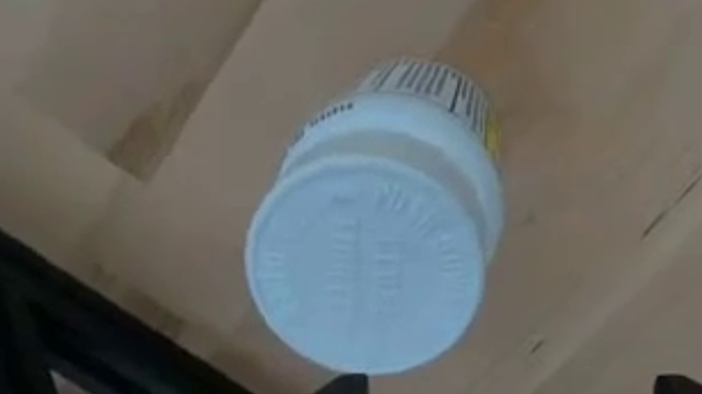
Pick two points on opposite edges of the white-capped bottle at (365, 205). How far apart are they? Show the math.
Actual span ≈ 4.4 cm
Opposite edges: (282, 164), (489, 267)
Span in the image = √((489 - 282)² + (267 - 164)²) = 231 px
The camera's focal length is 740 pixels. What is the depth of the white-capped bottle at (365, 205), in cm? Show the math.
Depth = focal length · actual span / span in the image = 740 · 4.4 / 231 = 14.1 cm
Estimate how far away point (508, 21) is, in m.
0.209
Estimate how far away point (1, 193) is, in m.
0.240
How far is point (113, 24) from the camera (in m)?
0.214
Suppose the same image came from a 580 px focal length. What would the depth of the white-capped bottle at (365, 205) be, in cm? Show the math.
Depth = focal length · actual span / span in the image = 580 · 4.4 / 231 = 11.0 cm
